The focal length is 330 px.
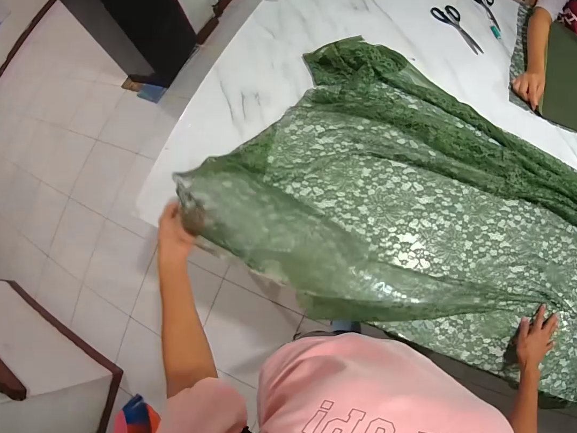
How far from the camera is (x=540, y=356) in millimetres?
464

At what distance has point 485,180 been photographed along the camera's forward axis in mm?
626

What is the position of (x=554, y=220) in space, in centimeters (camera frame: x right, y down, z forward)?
(62.6, -1.0, 59.2)

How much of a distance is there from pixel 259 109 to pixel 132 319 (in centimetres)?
131.5

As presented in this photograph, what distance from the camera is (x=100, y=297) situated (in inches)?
61.03

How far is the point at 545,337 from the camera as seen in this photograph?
1.609ft

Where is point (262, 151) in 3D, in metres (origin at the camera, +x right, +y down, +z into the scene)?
(-0.058, -0.145, 0.722)

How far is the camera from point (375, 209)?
660 mm

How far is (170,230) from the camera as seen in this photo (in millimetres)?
570

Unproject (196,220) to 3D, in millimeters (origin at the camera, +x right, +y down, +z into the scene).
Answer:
(-178, 6, 623)

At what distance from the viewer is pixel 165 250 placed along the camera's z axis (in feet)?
1.80

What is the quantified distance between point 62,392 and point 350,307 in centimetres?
115.6

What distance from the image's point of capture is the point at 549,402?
1.790ft

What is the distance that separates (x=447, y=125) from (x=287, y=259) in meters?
0.46

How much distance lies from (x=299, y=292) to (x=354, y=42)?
24.63 inches

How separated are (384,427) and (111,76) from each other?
2.31 metres

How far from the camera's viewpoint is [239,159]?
712 millimetres
